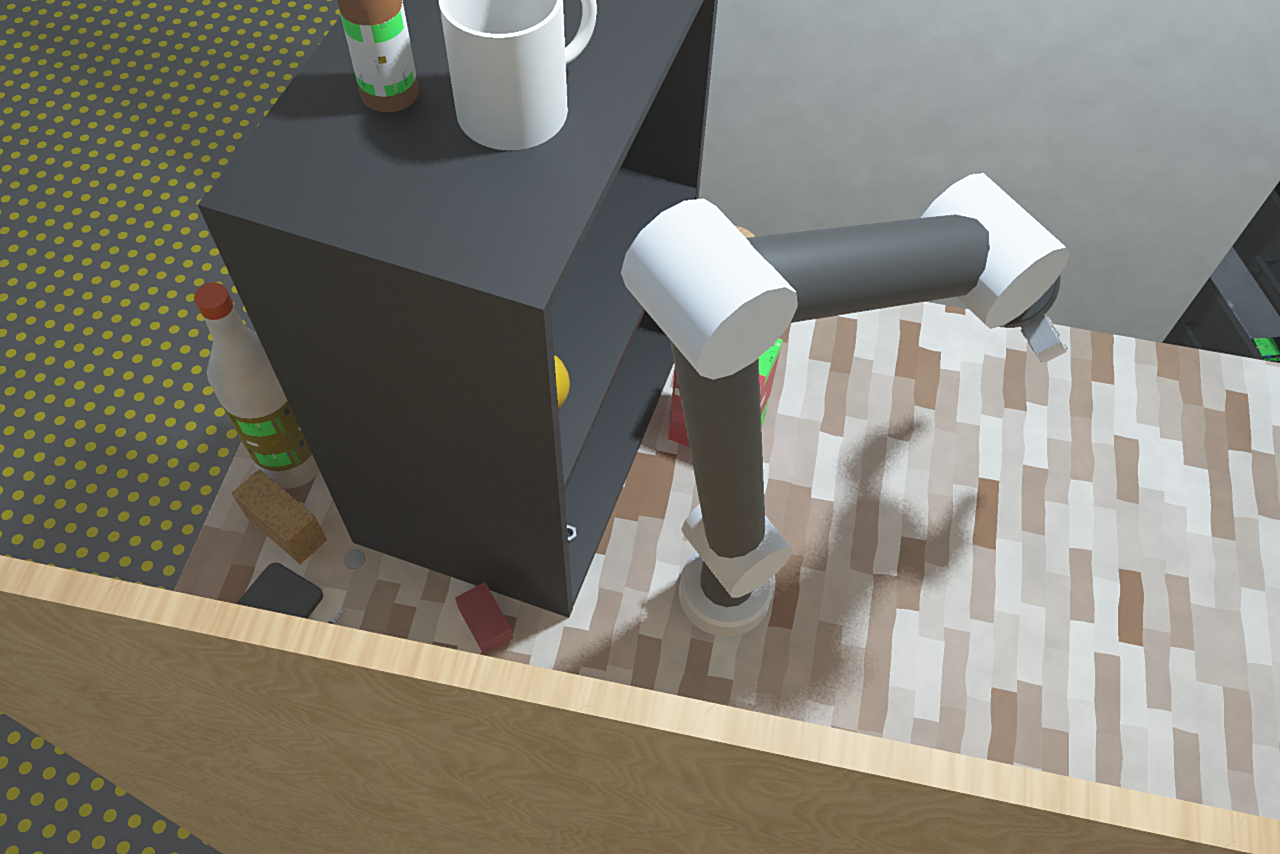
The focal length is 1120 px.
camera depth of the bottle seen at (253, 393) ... 109.2 centimetres
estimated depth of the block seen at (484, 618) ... 114.9 centimetres
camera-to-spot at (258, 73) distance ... 289.6 centimetres
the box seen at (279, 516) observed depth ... 116.9 centimetres
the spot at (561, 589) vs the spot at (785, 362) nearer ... the spot at (561, 589)
